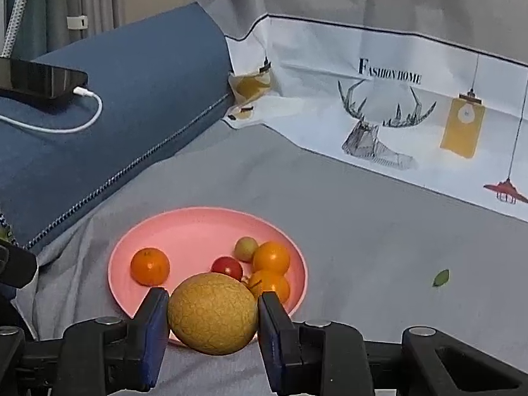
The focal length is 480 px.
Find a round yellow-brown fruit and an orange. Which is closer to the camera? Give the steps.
Round yellow-brown fruit: at (213, 313), depth: about 13.1 cm
Orange: at (150, 264), depth: about 46.1 cm
Depths: 13.1 < 46.1
Answer: round yellow-brown fruit
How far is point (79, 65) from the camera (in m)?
0.585
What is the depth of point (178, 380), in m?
0.382
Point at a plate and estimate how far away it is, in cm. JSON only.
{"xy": [192, 236], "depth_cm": 53.0}
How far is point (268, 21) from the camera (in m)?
0.806
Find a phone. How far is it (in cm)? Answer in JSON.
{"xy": [37, 85], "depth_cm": 49.2}
